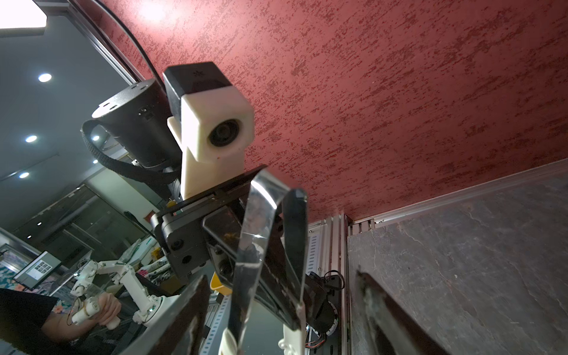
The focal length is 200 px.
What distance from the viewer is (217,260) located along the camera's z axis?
148 mm

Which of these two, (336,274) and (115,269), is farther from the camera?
(115,269)

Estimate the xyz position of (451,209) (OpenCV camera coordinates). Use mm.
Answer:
(410, 80, 477)

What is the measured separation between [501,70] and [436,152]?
7.29 inches

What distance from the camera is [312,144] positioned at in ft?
1.909

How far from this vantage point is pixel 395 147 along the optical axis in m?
0.526

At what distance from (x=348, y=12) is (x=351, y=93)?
149 millimetres

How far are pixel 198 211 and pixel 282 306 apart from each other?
78 mm

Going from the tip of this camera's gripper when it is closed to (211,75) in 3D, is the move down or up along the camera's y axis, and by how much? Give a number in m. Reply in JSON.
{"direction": "up", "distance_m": 0.099}

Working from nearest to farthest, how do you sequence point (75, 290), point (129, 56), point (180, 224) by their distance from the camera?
point (180, 224) → point (129, 56) → point (75, 290)

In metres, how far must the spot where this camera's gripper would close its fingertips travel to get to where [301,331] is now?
0.038

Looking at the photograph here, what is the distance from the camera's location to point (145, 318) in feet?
2.618

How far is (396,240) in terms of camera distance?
0.509 metres

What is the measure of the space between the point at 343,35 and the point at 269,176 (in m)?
0.462

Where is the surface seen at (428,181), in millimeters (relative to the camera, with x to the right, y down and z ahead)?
(413, 20, 554)

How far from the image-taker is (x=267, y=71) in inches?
19.85

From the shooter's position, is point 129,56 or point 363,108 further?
point 129,56

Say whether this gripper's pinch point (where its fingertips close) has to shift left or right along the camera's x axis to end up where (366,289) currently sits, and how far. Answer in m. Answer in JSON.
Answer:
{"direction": "right", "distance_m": 0.033}

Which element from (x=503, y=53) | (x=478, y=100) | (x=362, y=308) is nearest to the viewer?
(x=362, y=308)

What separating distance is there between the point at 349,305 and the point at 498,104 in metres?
0.524

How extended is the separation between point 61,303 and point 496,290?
4.349 feet

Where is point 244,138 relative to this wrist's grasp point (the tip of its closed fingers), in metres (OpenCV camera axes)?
(-0.022, -0.071, 0.027)

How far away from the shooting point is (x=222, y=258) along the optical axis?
0.148m

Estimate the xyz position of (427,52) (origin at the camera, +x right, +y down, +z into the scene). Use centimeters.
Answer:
(30.0, -22.9, 40.5)

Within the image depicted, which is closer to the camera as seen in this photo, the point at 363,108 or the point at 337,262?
the point at 363,108

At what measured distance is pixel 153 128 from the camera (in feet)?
0.550

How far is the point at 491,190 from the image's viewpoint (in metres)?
0.464
